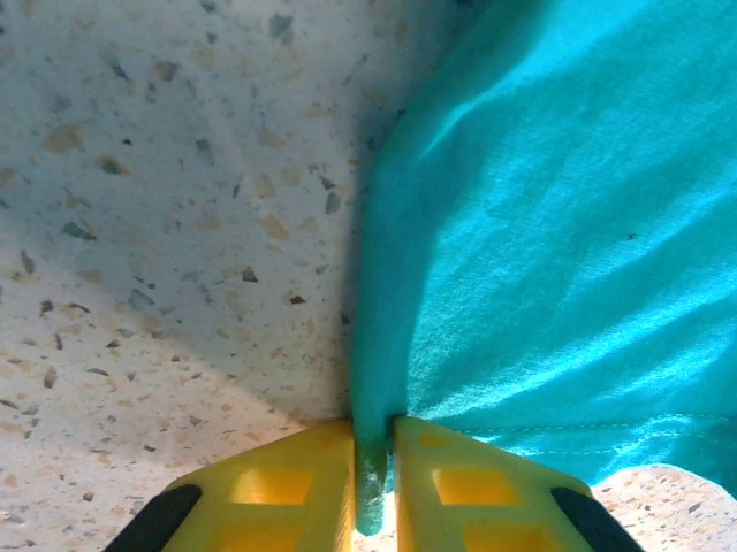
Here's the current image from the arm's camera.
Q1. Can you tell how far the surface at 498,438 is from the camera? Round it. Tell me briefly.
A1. Somewhere near 0.10 m.

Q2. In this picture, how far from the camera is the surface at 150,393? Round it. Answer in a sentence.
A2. It's roughly 0.08 m from the lens.

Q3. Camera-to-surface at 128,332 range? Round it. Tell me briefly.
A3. Approximately 0.07 m.

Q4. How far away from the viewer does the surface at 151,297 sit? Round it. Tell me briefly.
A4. 0.07 m from the camera.

